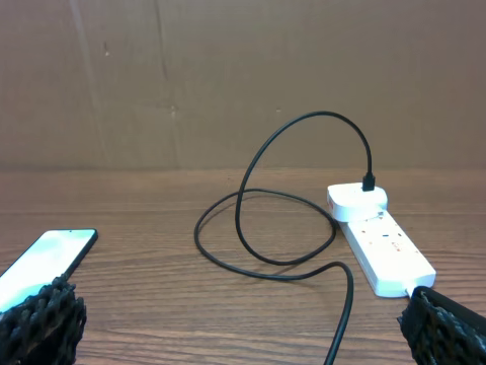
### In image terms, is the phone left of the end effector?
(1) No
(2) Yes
(2)

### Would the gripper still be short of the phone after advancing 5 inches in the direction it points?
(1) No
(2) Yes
(2)

